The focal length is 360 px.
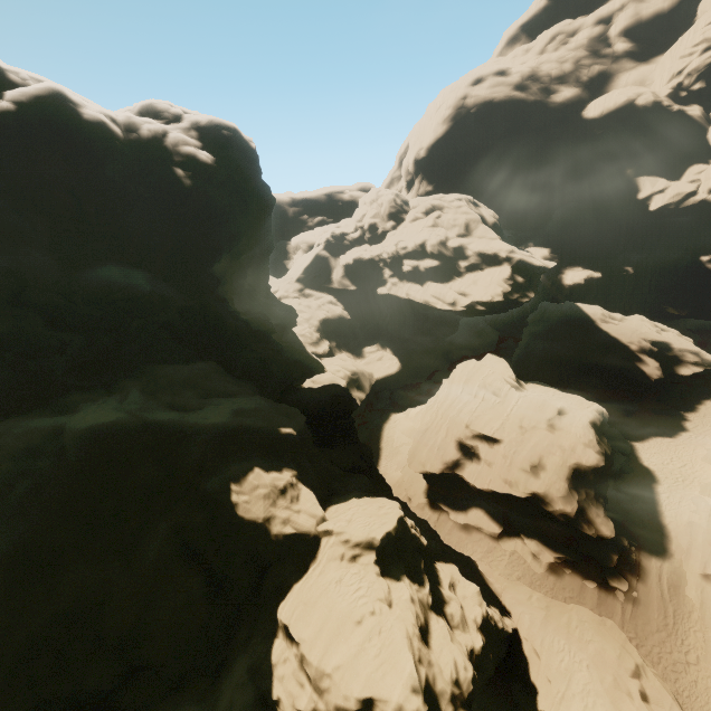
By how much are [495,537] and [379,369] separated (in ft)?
84.7

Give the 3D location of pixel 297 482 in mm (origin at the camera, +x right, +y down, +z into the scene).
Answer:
(-2933, 6451, 18222)

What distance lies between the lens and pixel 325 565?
15.5 metres

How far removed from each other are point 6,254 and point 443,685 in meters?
28.5

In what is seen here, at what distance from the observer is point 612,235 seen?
68489mm

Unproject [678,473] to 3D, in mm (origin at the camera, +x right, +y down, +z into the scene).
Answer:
(27355, 9986, 30351)

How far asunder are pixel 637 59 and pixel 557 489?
97.9m

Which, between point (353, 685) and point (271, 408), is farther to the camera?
point (271, 408)

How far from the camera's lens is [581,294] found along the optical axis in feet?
219

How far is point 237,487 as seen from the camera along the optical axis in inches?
676

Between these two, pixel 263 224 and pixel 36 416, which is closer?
pixel 36 416

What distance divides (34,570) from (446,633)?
52.7 feet

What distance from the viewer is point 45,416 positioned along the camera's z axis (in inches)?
730

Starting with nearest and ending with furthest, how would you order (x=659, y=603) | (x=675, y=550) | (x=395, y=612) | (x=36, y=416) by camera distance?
1. (x=395, y=612)
2. (x=36, y=416)
3. (x=659, y=603)
4. (x=675, y=550)

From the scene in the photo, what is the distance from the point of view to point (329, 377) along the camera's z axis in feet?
137

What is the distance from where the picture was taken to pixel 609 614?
874 inches

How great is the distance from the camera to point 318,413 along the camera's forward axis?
1109 inches

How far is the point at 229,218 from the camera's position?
29.8 m

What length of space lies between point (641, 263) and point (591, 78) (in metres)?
46.4

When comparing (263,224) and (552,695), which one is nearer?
(552,695)

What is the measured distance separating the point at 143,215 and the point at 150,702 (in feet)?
92.1

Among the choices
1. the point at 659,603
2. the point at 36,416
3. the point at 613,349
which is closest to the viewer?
the point at 36,416

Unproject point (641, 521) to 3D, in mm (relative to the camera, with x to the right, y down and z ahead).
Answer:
(21706, 12601, 27196)
